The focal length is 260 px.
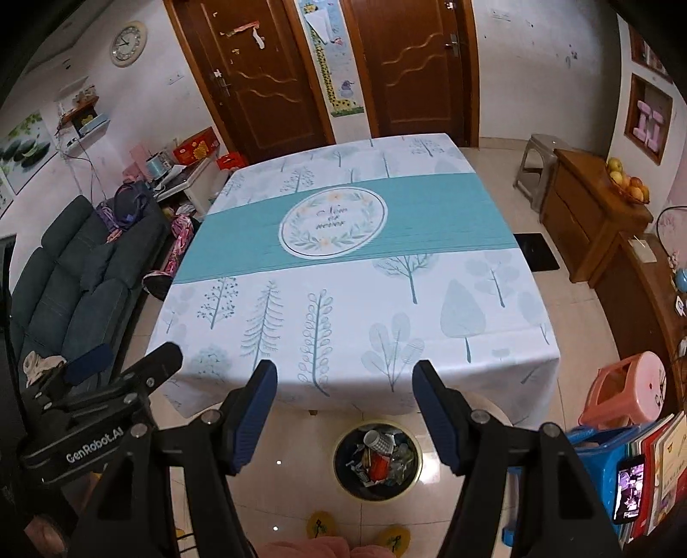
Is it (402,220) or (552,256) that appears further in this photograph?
(552,256)

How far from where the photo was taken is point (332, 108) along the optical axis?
1.64 m

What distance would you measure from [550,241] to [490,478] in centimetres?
157.9

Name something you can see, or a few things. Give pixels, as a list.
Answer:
- blue stool (601, 463)
- pink stool (627, 386)

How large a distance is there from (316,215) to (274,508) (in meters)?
0.98

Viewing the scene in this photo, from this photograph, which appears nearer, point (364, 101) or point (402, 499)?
point (402, 499)

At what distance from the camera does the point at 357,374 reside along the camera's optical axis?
0.969ft

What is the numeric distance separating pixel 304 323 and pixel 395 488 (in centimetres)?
60.4

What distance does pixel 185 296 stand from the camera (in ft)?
1.46

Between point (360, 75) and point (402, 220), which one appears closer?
point (402, 220)

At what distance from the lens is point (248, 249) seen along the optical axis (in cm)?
47.5

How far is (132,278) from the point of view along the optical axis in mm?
1292

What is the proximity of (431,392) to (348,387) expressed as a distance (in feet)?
0.72

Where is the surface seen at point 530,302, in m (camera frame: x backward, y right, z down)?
(-0.290, 0.250, 0.010)

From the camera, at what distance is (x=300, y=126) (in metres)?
1.92

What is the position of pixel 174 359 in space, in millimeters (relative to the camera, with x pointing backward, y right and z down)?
(-133, -103, 39)

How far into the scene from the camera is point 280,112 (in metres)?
1.80

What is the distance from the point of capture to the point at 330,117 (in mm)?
1707
